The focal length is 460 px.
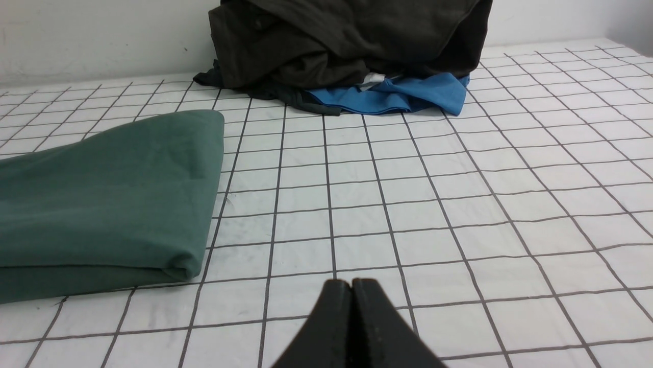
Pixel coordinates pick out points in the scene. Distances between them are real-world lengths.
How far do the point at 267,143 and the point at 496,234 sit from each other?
259 mm

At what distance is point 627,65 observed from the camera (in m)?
0.668

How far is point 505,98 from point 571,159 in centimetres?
15.6

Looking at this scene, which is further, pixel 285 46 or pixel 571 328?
pixel 285 46

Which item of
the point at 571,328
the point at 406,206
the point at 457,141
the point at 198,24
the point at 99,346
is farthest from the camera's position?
the point at 198,24

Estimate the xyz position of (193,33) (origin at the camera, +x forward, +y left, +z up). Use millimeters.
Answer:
(679, 195, 227)

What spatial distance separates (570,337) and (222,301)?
0.848ft

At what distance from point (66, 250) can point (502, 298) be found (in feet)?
0.959

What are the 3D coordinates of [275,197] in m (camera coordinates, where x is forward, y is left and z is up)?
(0.418, 0.046, -0.008)

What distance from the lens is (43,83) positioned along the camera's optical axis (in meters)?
0.701

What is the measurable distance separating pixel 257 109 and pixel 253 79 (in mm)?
44

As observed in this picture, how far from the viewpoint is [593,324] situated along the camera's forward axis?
286 millimetres

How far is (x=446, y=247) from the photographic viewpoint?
1.158ft

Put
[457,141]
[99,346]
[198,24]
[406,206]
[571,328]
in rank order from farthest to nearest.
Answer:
[198,24] → [457,141] → [406,206] → [99,346] → [571,328]

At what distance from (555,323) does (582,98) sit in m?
0.570

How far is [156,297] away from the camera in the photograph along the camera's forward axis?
32.1 cm

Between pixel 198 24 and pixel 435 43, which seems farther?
pixel 198 24

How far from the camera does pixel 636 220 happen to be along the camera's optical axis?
1.224 ft

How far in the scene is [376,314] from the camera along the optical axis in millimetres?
86

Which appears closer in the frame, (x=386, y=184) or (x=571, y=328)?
(x=571, y=328)

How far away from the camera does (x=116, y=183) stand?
394 millimetres

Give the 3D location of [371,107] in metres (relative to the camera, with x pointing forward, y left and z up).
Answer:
(0.566, -0.055, 0.100)

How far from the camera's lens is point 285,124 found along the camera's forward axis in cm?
54.4
